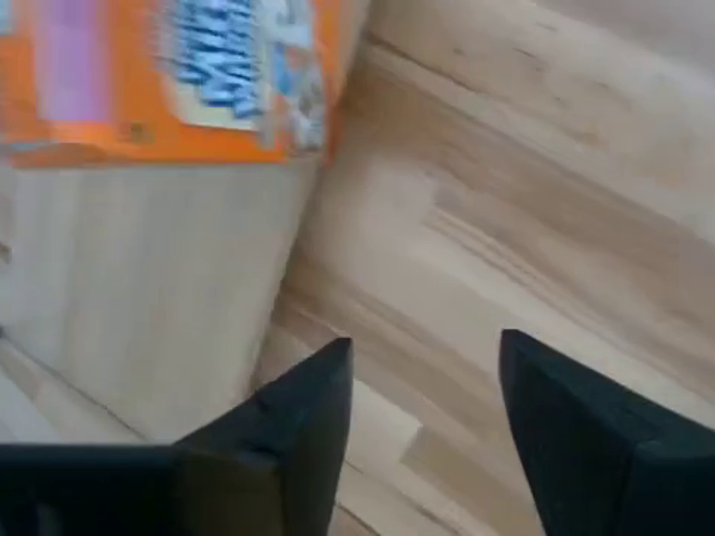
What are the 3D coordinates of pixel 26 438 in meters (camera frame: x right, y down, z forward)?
(-0.312, 0.161, 0.464)

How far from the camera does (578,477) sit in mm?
69

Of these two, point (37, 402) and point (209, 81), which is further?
point (37, 402)

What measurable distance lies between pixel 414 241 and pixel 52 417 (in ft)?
1.246

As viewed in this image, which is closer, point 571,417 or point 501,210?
point 571,417

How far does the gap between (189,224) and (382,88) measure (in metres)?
0.131

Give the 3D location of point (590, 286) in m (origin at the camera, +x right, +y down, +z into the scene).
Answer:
(0.117, 0.009, 0.235)

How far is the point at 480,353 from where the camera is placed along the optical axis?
0.266m

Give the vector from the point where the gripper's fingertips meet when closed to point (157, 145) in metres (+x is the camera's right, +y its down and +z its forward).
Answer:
(-0.083, -0.061, 0.057)

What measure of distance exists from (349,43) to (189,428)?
0.244 metres

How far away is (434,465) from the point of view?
29.0cm

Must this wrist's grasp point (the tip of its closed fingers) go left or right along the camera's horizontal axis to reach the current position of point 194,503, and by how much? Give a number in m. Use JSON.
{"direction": "left", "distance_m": 0.029}

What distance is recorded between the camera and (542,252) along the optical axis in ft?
0.793

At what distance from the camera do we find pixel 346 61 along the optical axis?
0.741 feet

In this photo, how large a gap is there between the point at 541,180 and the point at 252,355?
0.182 metres

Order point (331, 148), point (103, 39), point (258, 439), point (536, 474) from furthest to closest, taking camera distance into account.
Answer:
1. point (331, 148)
2. point (103, 39)
3. point (536, 474)
4. point (258, 439)

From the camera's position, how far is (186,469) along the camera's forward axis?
0.123 feet

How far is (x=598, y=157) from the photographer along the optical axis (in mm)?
224

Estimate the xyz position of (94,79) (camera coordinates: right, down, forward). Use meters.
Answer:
(-0.080, -0.058, 0.150)

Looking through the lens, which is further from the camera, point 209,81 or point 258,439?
point 209,81

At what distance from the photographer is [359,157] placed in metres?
0.274

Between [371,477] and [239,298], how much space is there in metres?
0.146

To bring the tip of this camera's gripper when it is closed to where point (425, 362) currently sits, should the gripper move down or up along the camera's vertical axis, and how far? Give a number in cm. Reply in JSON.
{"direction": "down", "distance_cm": 3.6}

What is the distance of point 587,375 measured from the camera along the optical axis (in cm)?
7.9

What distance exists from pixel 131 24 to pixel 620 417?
17.0 cm

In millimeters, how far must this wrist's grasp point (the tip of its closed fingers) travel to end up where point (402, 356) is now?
181

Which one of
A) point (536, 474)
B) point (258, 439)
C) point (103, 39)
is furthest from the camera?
point (103, 39)
